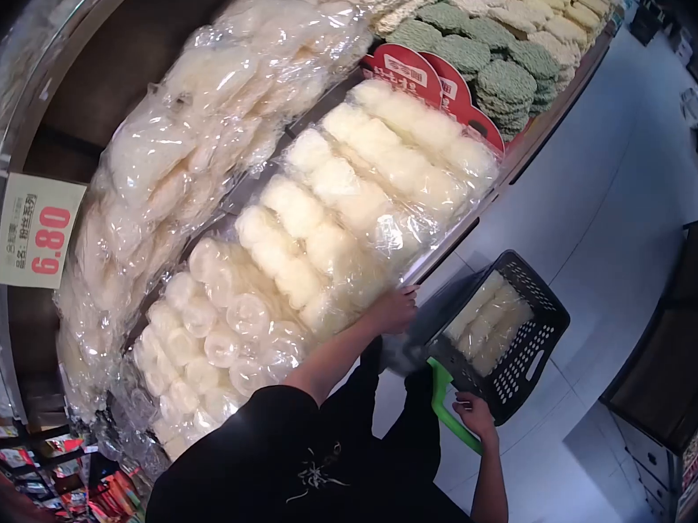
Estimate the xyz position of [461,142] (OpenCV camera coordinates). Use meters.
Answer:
(0.232, -0.248, 0.494)

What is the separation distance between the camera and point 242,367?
0.52m

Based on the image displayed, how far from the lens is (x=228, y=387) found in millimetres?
508

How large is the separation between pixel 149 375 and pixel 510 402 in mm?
1102

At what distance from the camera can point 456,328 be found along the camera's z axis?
1.02m

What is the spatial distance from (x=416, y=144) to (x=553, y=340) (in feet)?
2.67

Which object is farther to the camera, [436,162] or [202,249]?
[202,249]

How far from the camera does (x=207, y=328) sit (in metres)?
0.54

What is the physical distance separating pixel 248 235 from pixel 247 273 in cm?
9.7

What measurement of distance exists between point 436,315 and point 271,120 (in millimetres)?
1156

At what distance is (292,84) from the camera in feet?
1.48

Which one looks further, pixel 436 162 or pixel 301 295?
pixel 301 295

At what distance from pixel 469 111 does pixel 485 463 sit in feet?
2.35

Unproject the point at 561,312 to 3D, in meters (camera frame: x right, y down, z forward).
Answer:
(0.773, 0.179, 0.756)

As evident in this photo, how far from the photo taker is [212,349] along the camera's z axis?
0.53m

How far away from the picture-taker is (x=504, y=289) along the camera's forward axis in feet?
3.37

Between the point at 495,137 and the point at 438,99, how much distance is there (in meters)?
0.14

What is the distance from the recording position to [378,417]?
767 millimetres

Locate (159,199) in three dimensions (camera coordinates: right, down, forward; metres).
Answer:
(-0.366, -0.123, 0.425)

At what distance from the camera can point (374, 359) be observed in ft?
4.42
